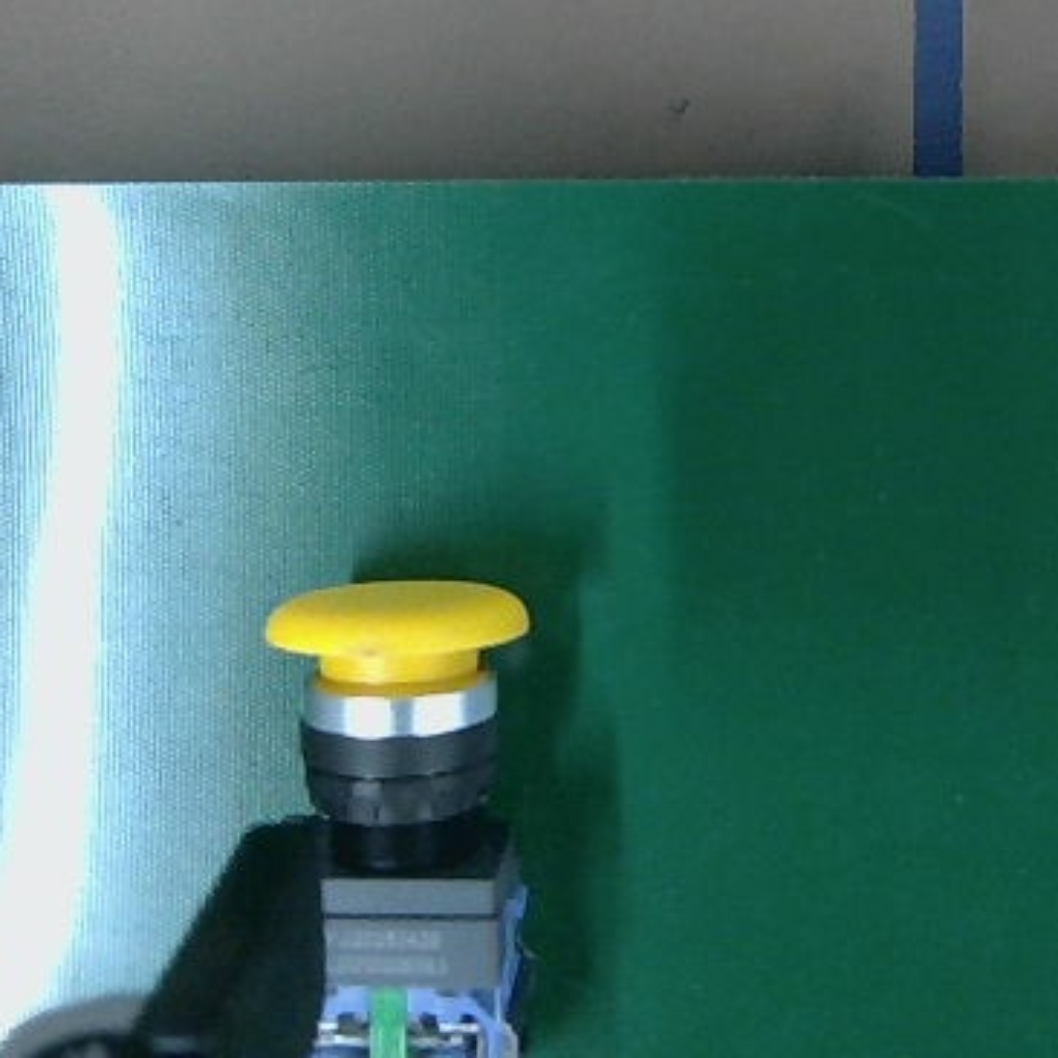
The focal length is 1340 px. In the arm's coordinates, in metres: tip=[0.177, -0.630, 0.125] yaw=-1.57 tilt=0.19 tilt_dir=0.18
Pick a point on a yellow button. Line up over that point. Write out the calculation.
Yellow button: at (374, 637)
Going straight down, the gripper lands at: (709, 744)
Error right in the image ≈ -0.050 m
Error up in the image ≈ 0.021 m
Image right, in the arm's axes = (cos(yaw), sin(yaw)) = (cos(-1.57), sin(-1.57)) = (0.001, -1.000)
Image up, in the arm's axes = (-sin(yaw), cos(yaw)) = (1.000, 0.001)
Move = error right · image right + error up · image up = -0.050 · (0.001, -1.000) + 0.021 · (1.000, 0.001) = (0.021, 0.050) m
New position = tip + move = (0.177, -0.630) + (0.021, 0.050) = (0.198, -0.580) m
Distance to move = √(0.021² + 0.050²) = 0.054 m
Lined up before the move (within 0.02 m)? 0.054 ≥ 0.02, so no
